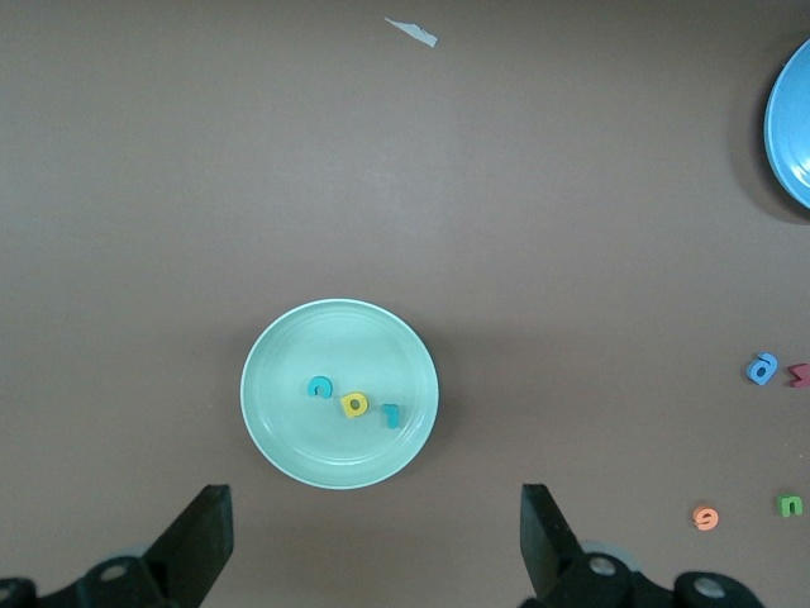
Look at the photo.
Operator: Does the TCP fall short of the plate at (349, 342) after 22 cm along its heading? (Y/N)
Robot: Y
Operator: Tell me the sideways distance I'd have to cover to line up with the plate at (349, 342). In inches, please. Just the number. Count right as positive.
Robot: -2.0
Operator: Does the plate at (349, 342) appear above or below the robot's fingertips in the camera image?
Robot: above
